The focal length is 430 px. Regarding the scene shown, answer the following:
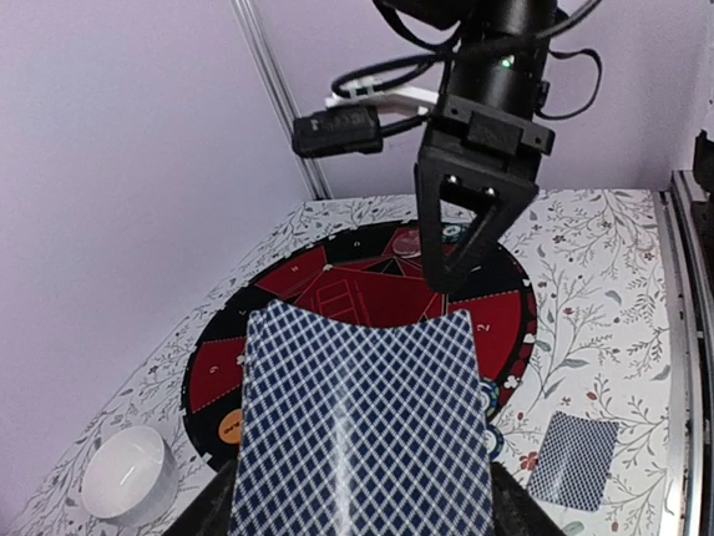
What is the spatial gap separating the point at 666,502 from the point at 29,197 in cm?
77.9

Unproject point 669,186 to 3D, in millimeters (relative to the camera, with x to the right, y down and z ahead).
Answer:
(528, -139, 576)

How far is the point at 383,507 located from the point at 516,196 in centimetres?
17.5

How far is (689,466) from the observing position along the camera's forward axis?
25.1cm

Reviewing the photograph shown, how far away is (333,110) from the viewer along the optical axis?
0.233 metres

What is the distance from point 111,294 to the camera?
57.9 cm

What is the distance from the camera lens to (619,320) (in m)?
0.390

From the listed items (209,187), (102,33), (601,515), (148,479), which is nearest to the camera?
(601,515)

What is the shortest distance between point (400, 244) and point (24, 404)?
614 millimetres

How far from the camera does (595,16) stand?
494mm

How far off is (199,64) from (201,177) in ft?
0.701

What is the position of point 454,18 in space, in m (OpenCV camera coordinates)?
(0.055, -0.143, 0.210)

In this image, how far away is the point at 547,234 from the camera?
55.1 cm

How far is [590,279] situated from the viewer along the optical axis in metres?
0.456

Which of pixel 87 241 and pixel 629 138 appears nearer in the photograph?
pixel 87 241

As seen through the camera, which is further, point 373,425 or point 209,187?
point 209,187

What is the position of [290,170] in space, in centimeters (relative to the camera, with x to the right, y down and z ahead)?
(-14.5, -21.4, 90.8)

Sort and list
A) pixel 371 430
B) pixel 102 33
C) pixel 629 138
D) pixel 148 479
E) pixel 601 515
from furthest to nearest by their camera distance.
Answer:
1. pixel 629 138
2. pixel 102 33
3. pixel 148 479
4. pixel 601 515
5. pixel 371 430

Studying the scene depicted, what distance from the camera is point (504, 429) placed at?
13.68 inches

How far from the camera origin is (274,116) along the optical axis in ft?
2.804

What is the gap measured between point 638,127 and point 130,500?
87.5 cm

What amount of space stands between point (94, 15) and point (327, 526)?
735 mm

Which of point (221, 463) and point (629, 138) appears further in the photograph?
point (629, 138)
